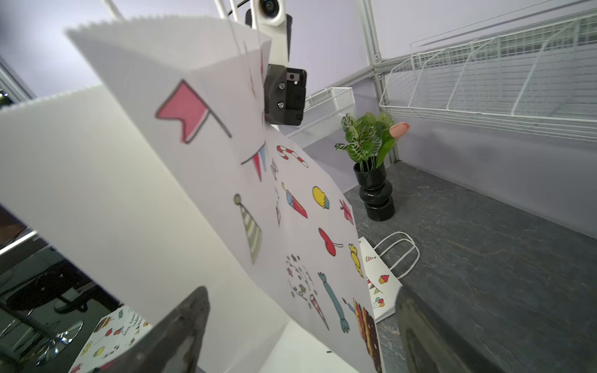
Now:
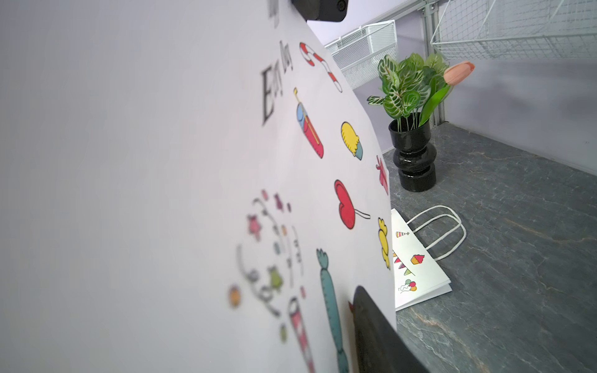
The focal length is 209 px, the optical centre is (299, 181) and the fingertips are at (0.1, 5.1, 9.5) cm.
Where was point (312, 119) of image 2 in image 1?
[295, 195]
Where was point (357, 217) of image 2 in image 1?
[335, 247]
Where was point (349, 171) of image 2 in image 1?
[324, 218]
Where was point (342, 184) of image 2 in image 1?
[322, 229]
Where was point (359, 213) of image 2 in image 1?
[336, 244]
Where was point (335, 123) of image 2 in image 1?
[308, 191]
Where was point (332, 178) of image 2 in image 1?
[316, 228]
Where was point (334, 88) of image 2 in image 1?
[303, 167]
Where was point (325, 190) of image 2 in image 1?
[313, 237]
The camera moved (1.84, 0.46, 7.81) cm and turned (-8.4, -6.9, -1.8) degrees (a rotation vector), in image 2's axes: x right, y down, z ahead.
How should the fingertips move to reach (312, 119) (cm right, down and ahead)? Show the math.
In image 1: (295, 195)
Lens distortion: small, but non-square pixels can throw off triangulation
Depth by eye: about 12.8 cm
Right of the camera: about 0.8 cm
Down from the camera: about -3.5 cm
Offset = (right, down, depth) - fingertips = (0.8, -3.5, 12.8) - (0.1, 5.1, 9.5) = (0.7, -8.6, 3.3) cm
Would closing now pinch that exact spot? no
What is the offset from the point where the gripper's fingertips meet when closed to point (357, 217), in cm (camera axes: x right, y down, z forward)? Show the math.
In image 1: (335, 247)
Lens distortion: small
Without the rotation = (335, 247) rotated by (8.4, 6.9, 1.8) degrees = (358, 217)
Disparity in x = 358 - 357 = 1 px, too small to triangulate
Depth by eye: about 13.3 cm
Right of the camera: about 3.6 cm
Down from the camera: about 2.1 cm
Offset = (right, down, depth) - fingertips = (3.6, 2.1, 13.3) - (0.1, 5.1, 9.5) = (3.5, -3.0, 3.8) cm
Would closing now pinch that exact spot? no
